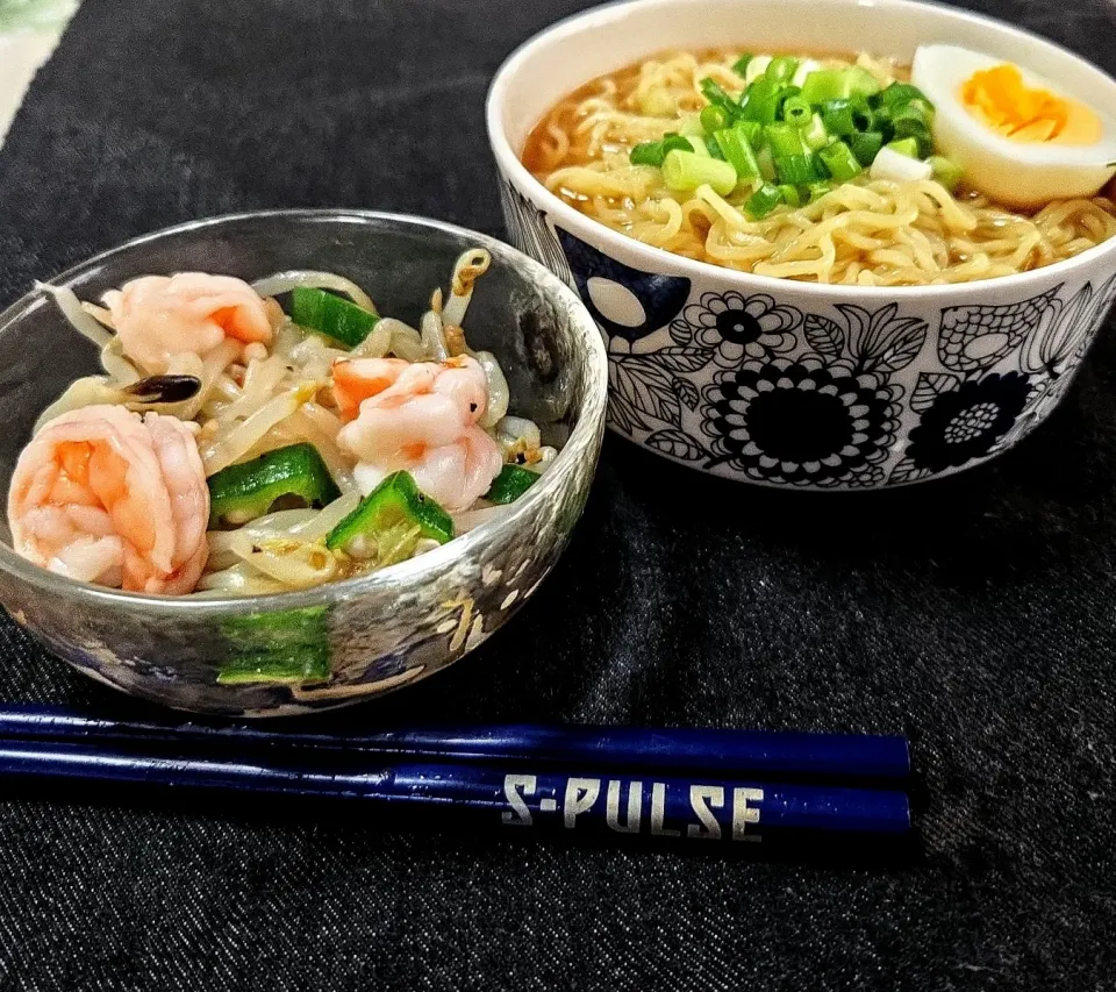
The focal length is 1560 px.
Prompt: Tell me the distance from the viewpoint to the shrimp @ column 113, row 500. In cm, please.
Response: 29

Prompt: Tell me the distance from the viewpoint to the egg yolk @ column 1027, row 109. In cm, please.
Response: 37

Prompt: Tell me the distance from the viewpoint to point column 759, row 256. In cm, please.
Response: 35

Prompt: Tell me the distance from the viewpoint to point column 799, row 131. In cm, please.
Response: 37

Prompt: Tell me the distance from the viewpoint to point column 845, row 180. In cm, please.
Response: 36

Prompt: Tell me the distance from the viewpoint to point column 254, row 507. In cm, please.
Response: 30

